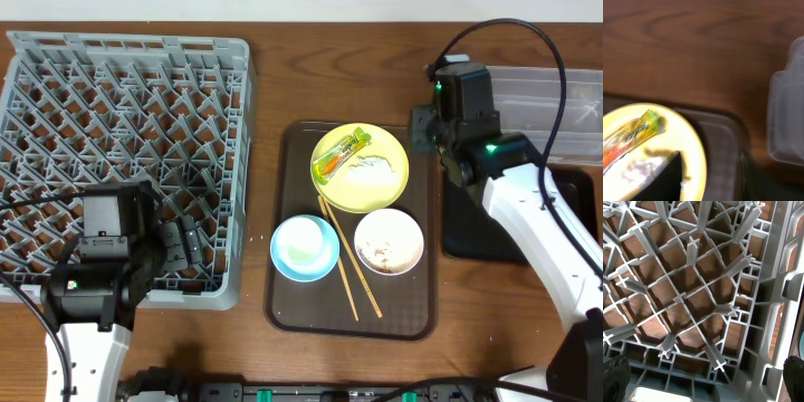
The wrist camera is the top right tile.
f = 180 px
What's the forward offset of the plate @ (682, 134) from the fingertips along the tool axis?

About 6in.

Right or left: which way to slide the gripper toward the plate @ (682, 134)?

Left.

how far in front of the tool tip is the wrapper @ (615, 148), along the approach

About 5in.

Looking at the image, is the wrapper @ (615, 148) situated on the gripper's left or right?

Left.

